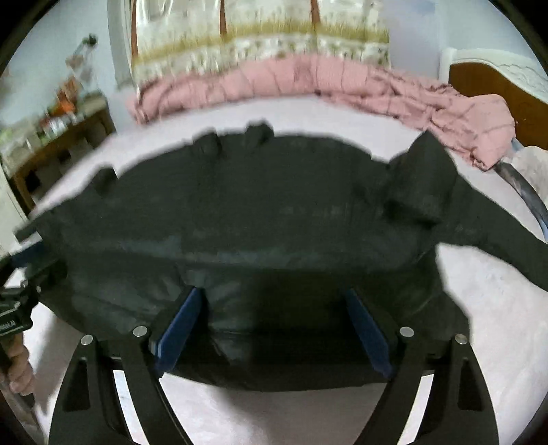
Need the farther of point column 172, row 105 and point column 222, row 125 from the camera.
point column 172, row 105
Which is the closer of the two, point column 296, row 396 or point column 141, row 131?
point column 296, row 396
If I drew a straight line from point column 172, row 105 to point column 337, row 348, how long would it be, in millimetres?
1070 mm
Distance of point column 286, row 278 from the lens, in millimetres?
170 mm
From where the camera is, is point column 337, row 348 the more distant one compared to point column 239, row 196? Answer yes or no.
no
